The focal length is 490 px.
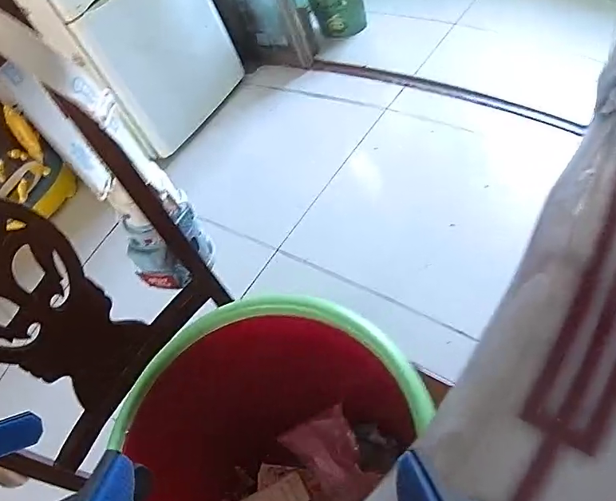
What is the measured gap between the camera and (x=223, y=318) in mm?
359

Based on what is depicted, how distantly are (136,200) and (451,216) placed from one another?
0.86 meters

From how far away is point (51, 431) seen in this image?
1.11 m

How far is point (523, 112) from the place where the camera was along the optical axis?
1.34m

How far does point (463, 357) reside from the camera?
3.168 feet

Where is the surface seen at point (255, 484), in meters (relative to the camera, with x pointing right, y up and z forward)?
(-0.051, -0.236, 0.454)

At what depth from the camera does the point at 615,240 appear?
23.5cm

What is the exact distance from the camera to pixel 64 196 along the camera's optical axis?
64.28 inches

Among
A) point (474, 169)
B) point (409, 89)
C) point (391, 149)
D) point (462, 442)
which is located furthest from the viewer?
point (409, 89)

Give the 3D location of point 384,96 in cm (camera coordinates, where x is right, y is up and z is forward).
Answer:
(24.7, 49.8, 151.7)

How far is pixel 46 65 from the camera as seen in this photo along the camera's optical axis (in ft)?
1.29

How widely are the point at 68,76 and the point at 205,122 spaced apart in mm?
1319

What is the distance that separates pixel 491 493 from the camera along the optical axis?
18.2cm

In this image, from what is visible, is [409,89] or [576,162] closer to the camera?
[576,162]

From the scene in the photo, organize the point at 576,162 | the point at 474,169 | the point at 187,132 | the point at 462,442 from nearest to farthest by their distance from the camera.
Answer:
the point at 462,442
the point at 576,162
the point at 474,169
the point at 187,132

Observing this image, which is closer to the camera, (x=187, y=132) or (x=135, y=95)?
(x=135, y=95)

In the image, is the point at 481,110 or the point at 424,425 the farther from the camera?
the point at 481,110

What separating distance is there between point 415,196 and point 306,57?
30.55 inches

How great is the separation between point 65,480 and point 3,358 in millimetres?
195

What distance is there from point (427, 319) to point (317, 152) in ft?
2.08

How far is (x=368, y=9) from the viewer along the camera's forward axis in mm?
1891

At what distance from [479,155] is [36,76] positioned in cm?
114.1

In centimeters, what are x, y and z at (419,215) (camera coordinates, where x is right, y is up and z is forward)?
(27.8, 9.1, 120.9)
